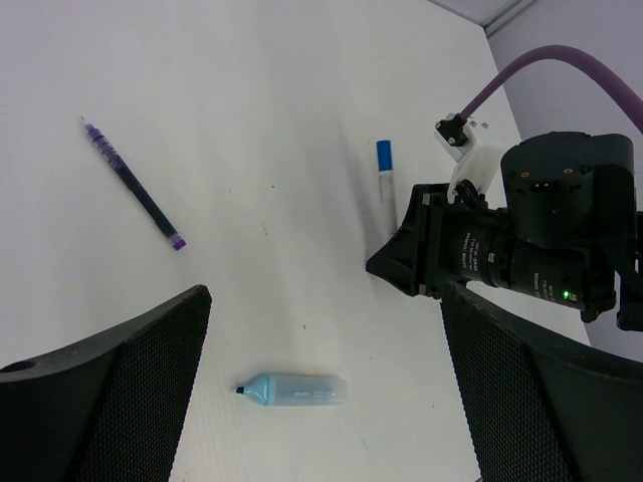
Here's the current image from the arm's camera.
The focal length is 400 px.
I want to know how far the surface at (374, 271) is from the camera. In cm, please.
It's 40.8 cm away.
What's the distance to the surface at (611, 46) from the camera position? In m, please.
It's roughly 0.674 m from the lens.
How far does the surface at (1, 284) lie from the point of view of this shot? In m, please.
Its depth is about 0.244 m.
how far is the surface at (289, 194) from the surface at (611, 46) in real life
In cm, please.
I get 66.7 cm.
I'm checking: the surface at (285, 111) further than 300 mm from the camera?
Yep
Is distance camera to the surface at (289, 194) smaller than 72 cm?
Yep
